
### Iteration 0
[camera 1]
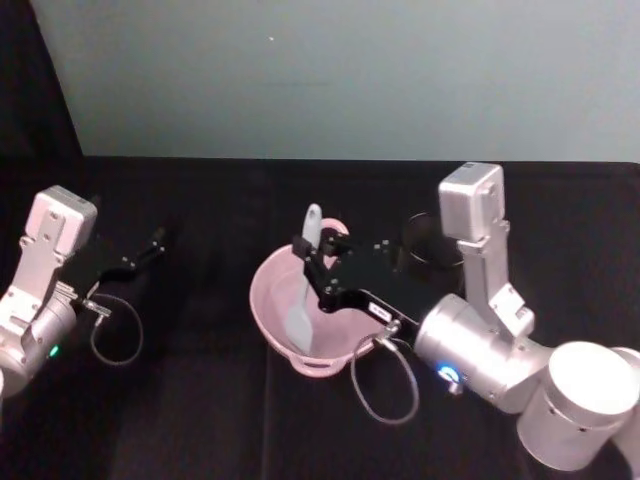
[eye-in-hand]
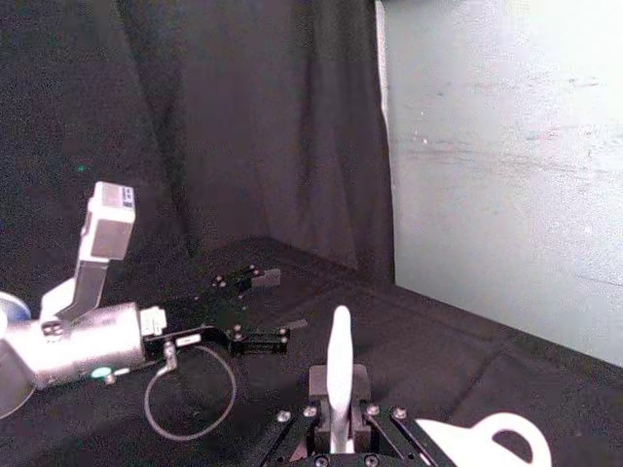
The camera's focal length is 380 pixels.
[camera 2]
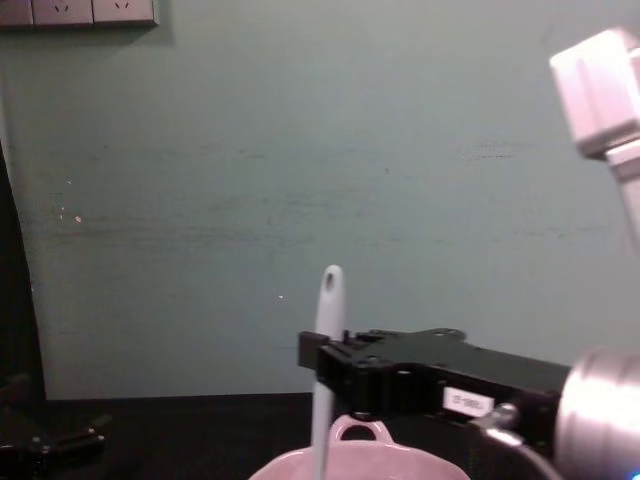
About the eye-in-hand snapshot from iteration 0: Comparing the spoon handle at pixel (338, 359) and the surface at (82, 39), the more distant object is the surface at (82, 39).

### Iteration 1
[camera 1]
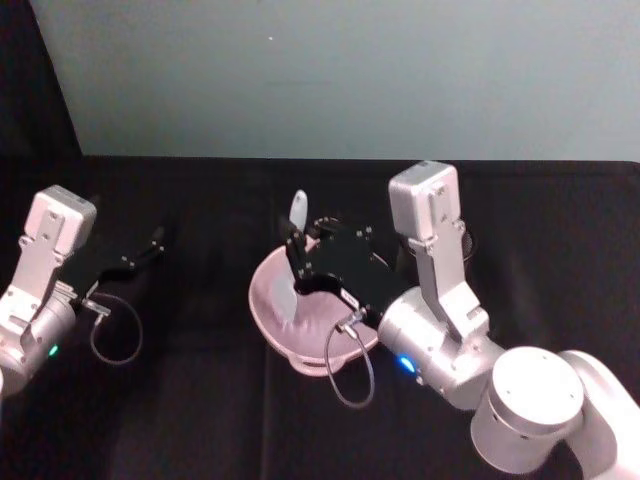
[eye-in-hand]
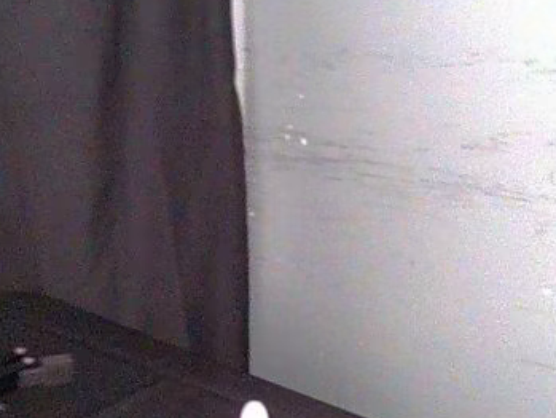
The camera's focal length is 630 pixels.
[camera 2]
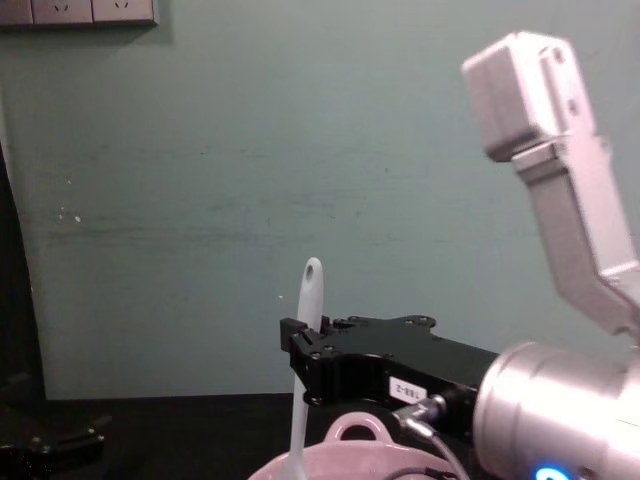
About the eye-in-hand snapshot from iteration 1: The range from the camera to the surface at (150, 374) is 60.3 cm.
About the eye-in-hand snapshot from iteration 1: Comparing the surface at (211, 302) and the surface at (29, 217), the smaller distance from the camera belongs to the surface at (29, 217).
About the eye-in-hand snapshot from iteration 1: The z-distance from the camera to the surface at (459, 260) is 79.1 cm.
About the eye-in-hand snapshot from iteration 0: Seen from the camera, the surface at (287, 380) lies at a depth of 44.7 cm.
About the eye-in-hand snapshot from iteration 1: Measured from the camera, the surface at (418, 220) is 81.1 cm away.
